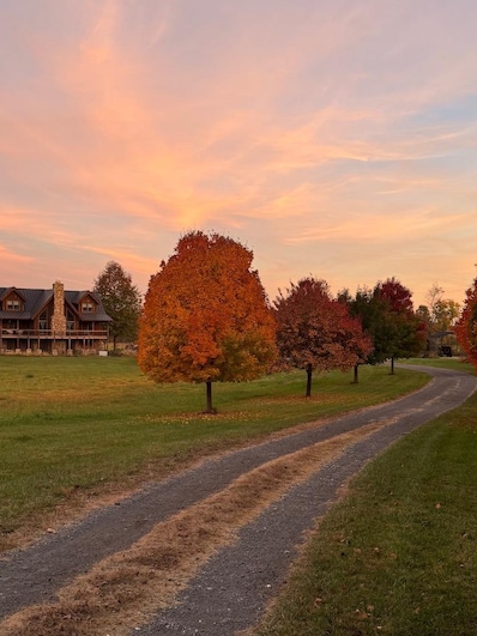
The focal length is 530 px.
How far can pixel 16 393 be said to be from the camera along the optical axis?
3898 centimetres

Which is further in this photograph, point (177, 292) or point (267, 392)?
point (267, 392)

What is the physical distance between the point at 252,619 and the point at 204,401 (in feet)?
90.5

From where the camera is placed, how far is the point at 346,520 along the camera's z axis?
10.0 meters

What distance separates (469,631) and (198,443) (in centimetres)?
1224

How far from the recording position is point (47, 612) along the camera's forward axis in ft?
21.2

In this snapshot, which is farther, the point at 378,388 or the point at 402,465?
the point at 378,388

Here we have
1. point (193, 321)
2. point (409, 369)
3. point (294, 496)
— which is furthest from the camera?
point (409, 369)

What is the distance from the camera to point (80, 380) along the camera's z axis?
49.8 metres

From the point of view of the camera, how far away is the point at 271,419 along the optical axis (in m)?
24.2

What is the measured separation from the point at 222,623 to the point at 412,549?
3834 mm

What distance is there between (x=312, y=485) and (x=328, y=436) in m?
6.75

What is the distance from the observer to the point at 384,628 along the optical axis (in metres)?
6.15

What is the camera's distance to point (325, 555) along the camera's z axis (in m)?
8.33

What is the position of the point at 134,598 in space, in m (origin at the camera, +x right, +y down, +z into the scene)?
(-1.37, 3.72, 6.88)

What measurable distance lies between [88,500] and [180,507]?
81.8 inches

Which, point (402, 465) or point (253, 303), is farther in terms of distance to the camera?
point (253, 303)

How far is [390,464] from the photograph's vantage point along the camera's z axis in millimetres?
14555

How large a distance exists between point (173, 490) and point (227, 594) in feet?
17.3

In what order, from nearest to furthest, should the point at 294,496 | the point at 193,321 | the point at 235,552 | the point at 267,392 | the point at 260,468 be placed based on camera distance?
the point at 235,552 < the point at 294,496 < the point at 260,468 < the point at 193,321 < the point at 267,392

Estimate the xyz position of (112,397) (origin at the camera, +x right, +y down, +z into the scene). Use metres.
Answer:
(-8.75, 5.59, 36.98)

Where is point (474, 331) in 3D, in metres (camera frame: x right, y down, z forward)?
(11.71, 0.72, 26.18)

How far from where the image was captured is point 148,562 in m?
8.04
